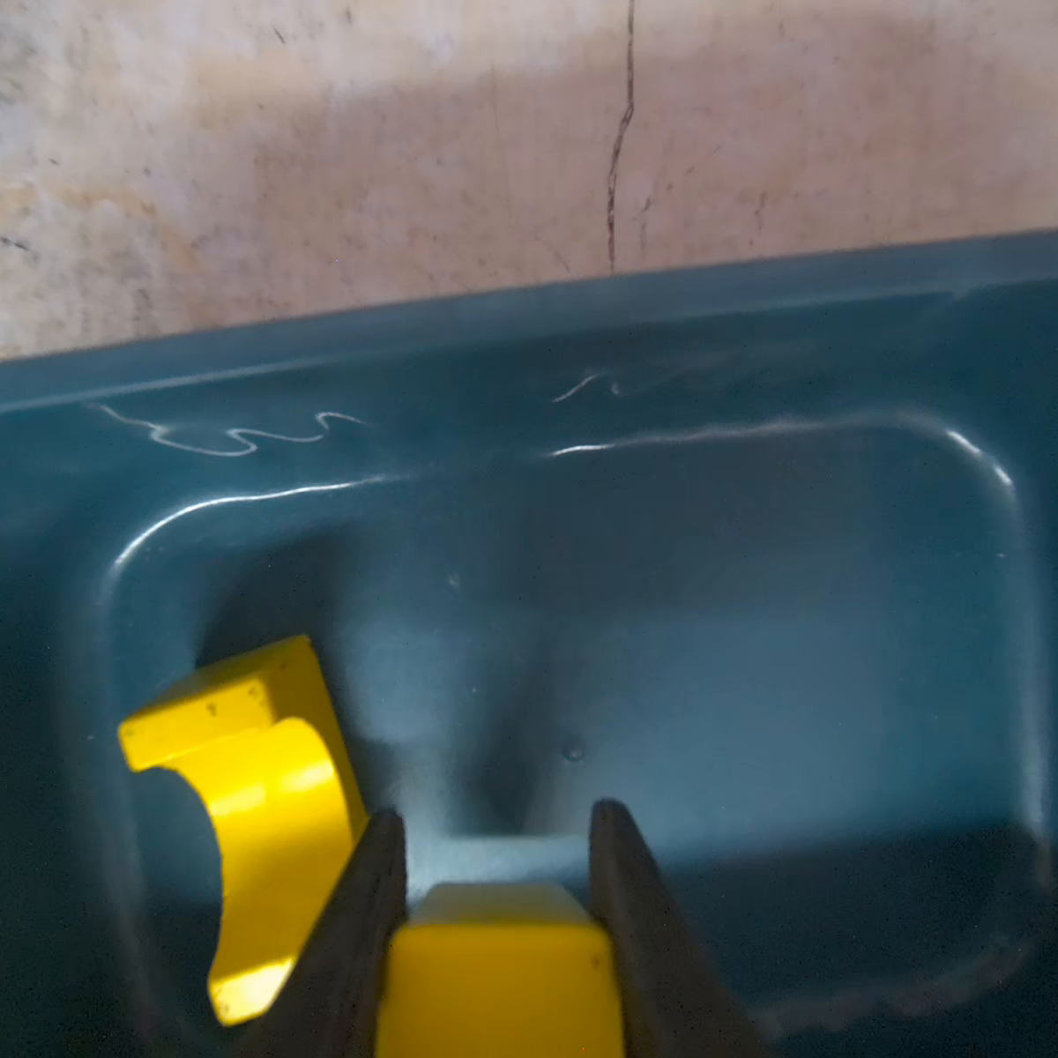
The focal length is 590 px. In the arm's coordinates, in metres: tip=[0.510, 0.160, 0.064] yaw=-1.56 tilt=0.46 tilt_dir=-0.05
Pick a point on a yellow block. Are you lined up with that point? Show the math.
Yellow block: at (497, 980)
Spot straight below the gripper: (494, 859)
Error right in the picture: about 0.000 m
Error up in the picture: about -0.002 m
Picture right, in the arm's axes = (cos(yaw), sin(yaw)) = (cos(-1.56), sin(-1.56)) = (0.011, -1.000)
Picture up, in the arm's axes = (-sin(yaw), cos(yaw)) = (1.000, 0.011)
Move = error right * picture right + error up * picture up = 0.000 * (0.011, -1.000) + (-0.002) * (1.000, 0.011) = (-0.002, 0.000) m
New position = tip + move = (0.510, 0.160) + (-0.002, 0.000) = (0.508, 0.160) m
Length of the move = sqrt((-0.002)^2 + 0.000^2) = 0.002 m
Lined up (within 0.02 m)? 0.002 < 0.02, so yes
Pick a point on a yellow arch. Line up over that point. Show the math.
Yellow arch: at (264, 795)
Spot straight below the gripper: (494, 859)
Error right in the picture: about -0.044 m
Error up in the picture: about 0.000 m
Picture right, in the arm's axes = (cos(yaw), sin(yaw)) = (cos(-1.56), sin(-1.56)) = (0.011, -1.000)
Picture up, in the arm's axes = (-sin(yaw), cos(yaw)) = (1.000, 0.011)
Move = error right * picture right + error up * picture up = -0.044 * (0.011, -1.000) + 0.000 * (1.000, 0.011) = (0.000, 0.044) m
New position = tip + move = (0.510, 0.160) + (0.000, 0.044) = (0.510, 0.204) m
Length of the move = sqrt(0.000^2 + 0.044^2) = 0.044 m
Already lined up (within 0.02 m)? 0.044 >= 0.02, so no
